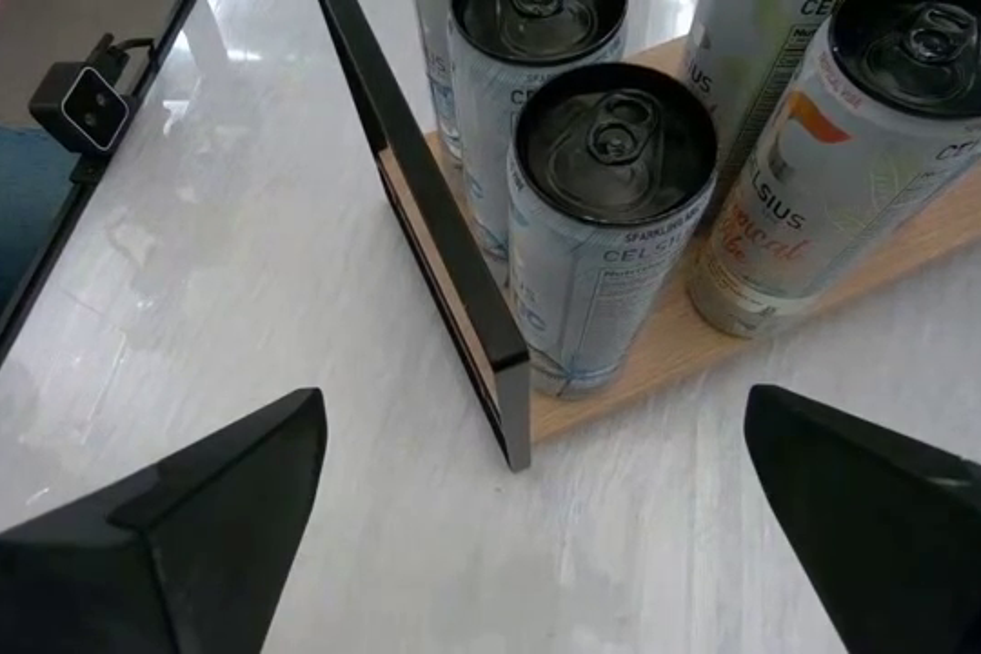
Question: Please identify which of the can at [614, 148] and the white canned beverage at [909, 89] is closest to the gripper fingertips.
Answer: The can

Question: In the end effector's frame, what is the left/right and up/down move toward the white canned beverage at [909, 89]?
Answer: Right by 10.7 cm, up by 6.1 cm

